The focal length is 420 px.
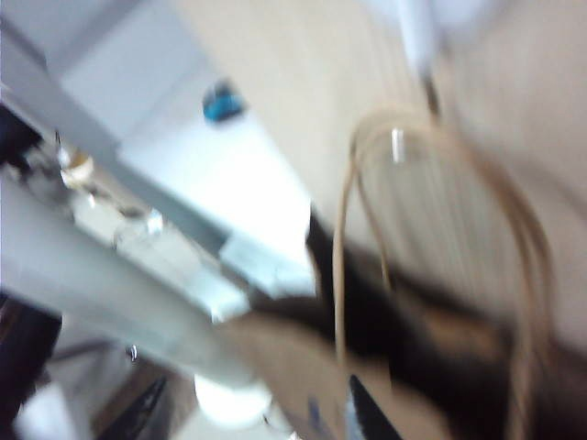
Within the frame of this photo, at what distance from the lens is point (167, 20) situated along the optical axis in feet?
2.061

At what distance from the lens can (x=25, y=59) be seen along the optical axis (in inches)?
21.60

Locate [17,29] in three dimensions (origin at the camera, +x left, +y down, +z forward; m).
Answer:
(0.362, -0.244, 0.535)

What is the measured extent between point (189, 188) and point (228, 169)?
0.058 m

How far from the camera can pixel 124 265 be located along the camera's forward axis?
0.805 m

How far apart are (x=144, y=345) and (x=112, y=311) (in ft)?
0.395

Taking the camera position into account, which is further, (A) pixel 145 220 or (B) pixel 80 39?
(A) pixel 145 220

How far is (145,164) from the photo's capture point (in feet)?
1.993

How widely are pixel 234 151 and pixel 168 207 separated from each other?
11.06 inches

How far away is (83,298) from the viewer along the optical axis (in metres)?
0.730

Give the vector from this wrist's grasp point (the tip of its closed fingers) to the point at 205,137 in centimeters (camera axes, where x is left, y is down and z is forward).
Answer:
(12.0, -15.0, 48.2)

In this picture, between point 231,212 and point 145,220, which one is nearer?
point 231,212

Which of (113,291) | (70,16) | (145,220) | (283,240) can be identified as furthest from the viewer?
(145,220)

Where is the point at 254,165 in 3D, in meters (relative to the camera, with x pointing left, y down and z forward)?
(0.053, -0.064, 0.499)

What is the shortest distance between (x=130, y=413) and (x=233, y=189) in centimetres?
42.0

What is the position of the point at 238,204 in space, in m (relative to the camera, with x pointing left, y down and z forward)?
(0.069, -0.016, 0.471)

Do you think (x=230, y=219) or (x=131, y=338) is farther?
(x=131, y=338)

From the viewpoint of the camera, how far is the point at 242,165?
0.509 metres

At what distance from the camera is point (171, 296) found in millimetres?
875

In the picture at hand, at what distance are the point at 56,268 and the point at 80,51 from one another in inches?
13.55

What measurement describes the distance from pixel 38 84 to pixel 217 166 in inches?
11.01

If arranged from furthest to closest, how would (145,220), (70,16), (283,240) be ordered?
(145,220)
(70,16)
(283,240)

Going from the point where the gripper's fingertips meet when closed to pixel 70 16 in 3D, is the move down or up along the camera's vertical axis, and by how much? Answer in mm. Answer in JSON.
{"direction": "up", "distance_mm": 309}

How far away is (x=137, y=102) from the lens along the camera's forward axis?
65.0 centimetres

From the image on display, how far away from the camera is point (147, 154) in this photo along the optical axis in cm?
62.4

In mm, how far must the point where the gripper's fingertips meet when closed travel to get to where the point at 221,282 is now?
686
